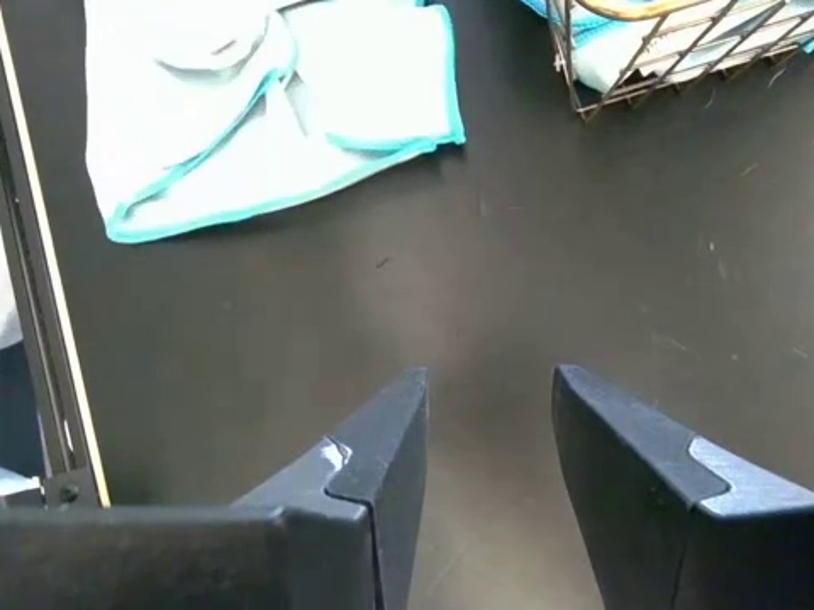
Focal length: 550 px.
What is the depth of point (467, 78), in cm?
29.0
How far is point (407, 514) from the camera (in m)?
0.081
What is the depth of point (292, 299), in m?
0.283
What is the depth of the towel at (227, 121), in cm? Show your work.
Actual size: about 19.3 cm
Endpoints: (90, 121), (460, 121)
Size in pixels = 460 - 90 = 370 px
Depth = focal length * actual size / size in pixels = 550 * 19.3 / 370 = 28.7 cm
